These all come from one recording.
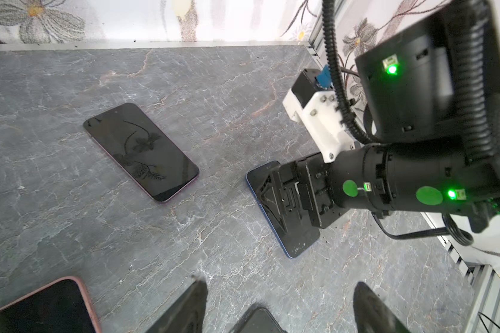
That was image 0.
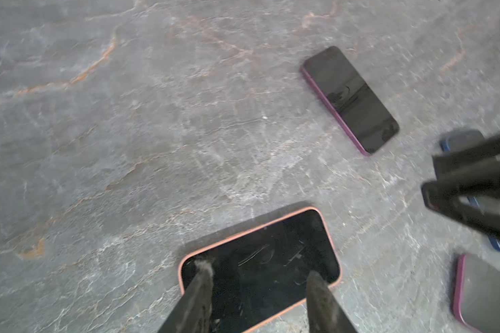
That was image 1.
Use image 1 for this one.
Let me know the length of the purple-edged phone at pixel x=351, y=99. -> Roughly 144 mm
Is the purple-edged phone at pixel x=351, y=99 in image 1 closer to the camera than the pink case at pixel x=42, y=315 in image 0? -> No
